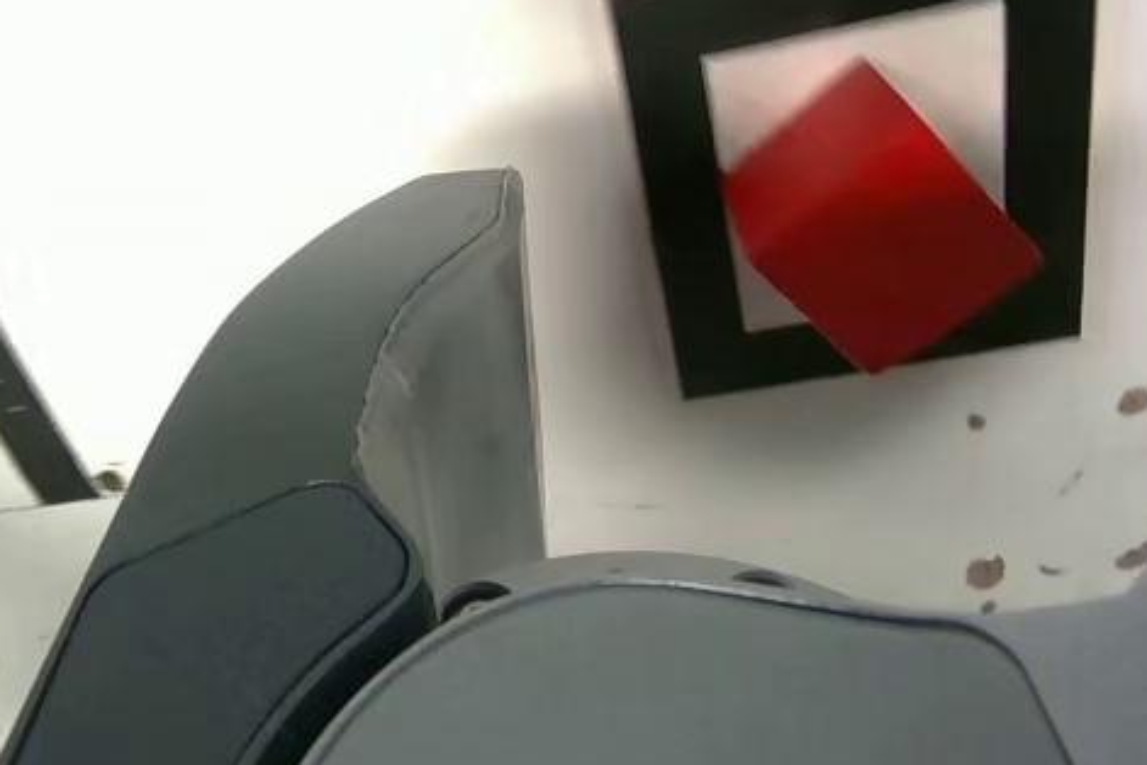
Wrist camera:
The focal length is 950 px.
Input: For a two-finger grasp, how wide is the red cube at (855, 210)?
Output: 39mm.
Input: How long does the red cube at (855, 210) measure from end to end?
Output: 54mm.
